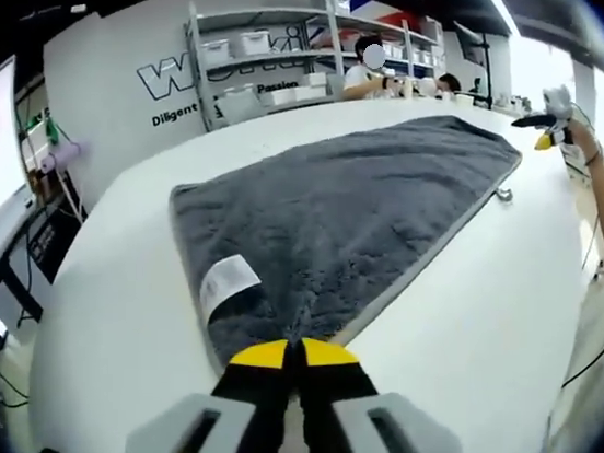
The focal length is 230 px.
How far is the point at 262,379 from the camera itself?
7.2 cm

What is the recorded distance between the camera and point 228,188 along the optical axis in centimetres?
30.5

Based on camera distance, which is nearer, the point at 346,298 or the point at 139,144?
the point at 346,298

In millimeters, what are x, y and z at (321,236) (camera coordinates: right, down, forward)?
(16, 9, 190)

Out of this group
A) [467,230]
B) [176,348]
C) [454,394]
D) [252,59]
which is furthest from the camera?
[252,59]

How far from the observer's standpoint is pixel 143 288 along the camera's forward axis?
0.186 metres

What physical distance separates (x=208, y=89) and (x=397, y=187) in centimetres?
245.2

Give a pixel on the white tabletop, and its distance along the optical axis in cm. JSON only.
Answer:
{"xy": [486, 333], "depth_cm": 10.0}

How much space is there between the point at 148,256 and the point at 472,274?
0.330 meters

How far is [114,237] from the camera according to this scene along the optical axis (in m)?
0.297

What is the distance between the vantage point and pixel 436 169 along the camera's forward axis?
27.8cm

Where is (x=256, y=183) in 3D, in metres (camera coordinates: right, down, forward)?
(-0.060, -0.058, 0.299)

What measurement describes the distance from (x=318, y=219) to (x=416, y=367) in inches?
5.82

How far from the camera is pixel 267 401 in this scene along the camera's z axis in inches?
2.34

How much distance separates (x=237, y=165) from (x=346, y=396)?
44.2 cm

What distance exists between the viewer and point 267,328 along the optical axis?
12.8 cm

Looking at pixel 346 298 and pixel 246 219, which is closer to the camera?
pixel 346 298

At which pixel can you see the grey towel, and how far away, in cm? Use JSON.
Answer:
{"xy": [333, 218], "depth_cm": 21.0}

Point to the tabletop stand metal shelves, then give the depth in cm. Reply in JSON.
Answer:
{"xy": [289, 70], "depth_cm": 231.6}

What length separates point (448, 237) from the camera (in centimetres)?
17.6

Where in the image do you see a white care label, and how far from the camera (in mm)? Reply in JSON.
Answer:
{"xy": [227, 281], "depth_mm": 154}
